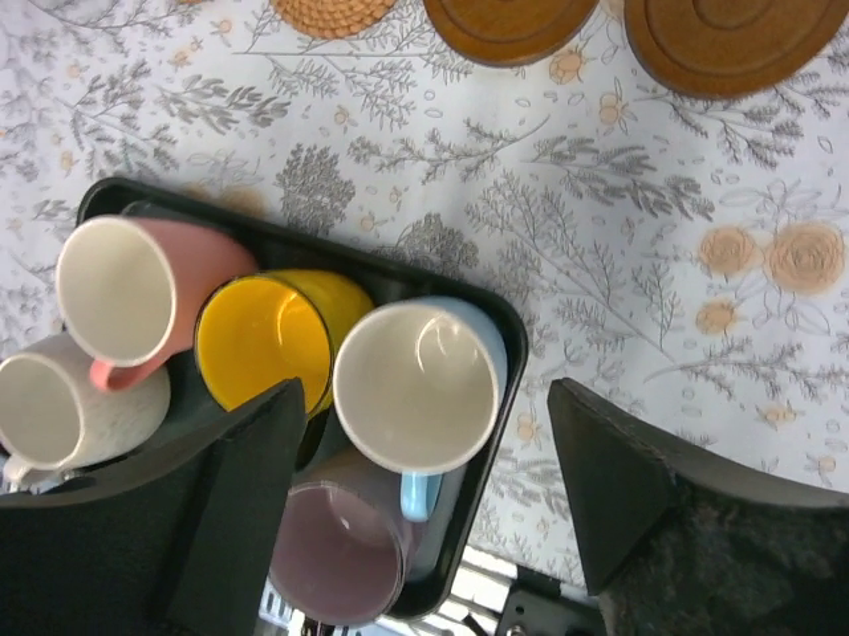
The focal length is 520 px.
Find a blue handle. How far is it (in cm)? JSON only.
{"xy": [419, 489], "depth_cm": 26.0}
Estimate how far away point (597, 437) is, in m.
0.11
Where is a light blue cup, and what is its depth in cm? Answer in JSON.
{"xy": [419, 370], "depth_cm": 32.7}
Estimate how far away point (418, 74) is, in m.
0.33
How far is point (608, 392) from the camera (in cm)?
32.5
